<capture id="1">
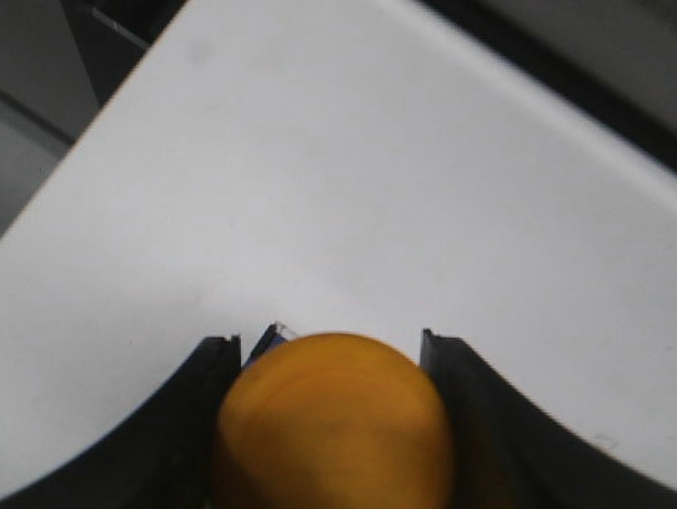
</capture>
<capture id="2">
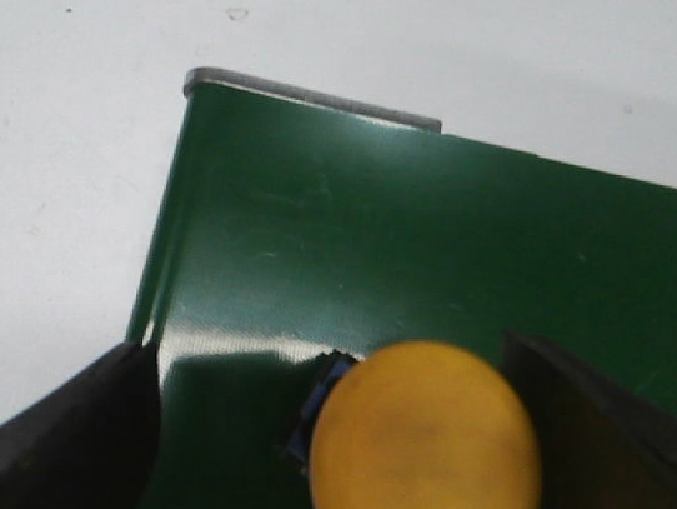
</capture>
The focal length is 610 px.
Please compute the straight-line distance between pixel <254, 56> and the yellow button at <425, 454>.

Around 8.1 inches.

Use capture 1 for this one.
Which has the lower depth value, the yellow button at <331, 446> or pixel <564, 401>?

The yellow button at <331, 446>, I think.

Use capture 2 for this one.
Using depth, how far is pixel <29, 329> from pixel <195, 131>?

Around 4.3 inches, point to point.

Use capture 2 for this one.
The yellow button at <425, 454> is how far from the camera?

Maybe 4.0 inches.

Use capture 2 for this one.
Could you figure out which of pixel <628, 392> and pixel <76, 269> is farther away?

The more distant is pixel <76, 269>.

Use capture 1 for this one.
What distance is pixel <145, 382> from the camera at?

About 8.4 inches from the camera.

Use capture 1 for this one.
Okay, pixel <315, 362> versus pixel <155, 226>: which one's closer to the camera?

The closer one is pixel <315, 362>.

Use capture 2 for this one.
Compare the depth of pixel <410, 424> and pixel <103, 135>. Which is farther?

That would be pixel <103, 135>.

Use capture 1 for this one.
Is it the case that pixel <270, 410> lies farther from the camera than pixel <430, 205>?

No.

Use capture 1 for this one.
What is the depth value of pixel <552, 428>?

Looks like 3.5 inches.

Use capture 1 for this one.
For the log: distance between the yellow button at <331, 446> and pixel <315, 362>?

About 0.6 inches apart.

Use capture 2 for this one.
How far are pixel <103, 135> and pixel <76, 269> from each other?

Estimated: 2.2 inches.

